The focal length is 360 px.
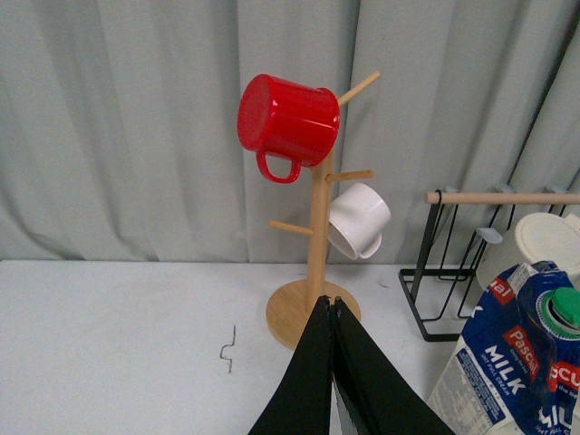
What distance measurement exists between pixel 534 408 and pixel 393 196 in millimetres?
292

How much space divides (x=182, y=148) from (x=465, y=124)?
34.5 cm

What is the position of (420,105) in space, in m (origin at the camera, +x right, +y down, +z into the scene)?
(0.149, -0.133, 0.409)

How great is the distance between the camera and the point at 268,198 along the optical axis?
47.8cm

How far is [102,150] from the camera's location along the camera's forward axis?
445 millimetres

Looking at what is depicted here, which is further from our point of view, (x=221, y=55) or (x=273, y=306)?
(x=273, y=306)

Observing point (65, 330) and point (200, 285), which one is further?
point (200, 285)

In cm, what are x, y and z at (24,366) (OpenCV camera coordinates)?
(-30.3, 16.4, 40.8)

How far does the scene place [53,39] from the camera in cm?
36.4

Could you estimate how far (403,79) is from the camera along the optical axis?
389mm

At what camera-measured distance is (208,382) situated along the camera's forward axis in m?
0.396

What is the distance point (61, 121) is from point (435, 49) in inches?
16.53

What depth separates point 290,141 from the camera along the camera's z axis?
1.002 feet

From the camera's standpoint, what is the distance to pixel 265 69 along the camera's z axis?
38.3 centimetres

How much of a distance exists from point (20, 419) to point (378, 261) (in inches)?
18.89

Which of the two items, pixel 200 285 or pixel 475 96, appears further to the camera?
pixel 200 285

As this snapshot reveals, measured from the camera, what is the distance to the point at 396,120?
0.417 m
